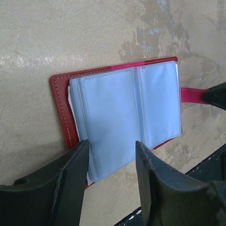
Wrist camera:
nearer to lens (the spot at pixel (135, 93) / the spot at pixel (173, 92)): spot at pixel (135, 93)
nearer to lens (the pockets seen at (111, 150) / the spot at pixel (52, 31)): spot at pixel (52, 31)
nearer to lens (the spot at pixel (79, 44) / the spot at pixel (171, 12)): spot at pixel (79, 44)
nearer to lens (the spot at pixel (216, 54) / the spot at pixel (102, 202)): spot at pixel (102, 202)
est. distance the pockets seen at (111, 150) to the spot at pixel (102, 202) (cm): 6.1
